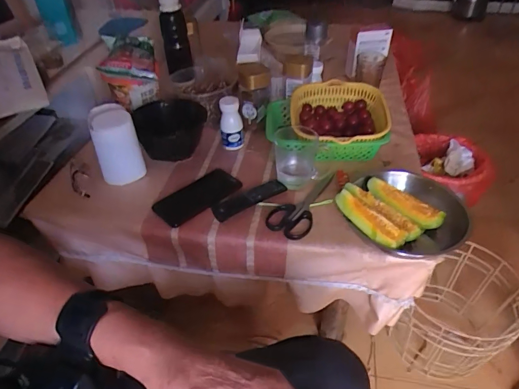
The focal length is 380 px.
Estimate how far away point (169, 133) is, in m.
0.780
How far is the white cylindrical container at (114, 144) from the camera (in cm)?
74.0
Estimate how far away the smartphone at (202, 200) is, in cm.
71.0
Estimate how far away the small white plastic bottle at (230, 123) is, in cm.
81.2
